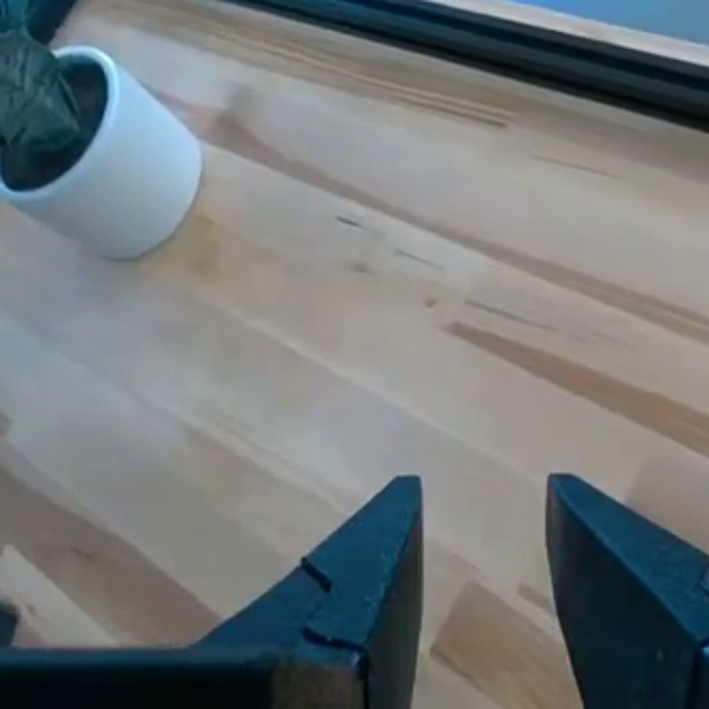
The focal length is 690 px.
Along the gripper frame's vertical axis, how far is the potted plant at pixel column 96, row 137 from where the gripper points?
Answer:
up: 50 mm
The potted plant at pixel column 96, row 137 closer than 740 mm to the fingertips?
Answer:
yes
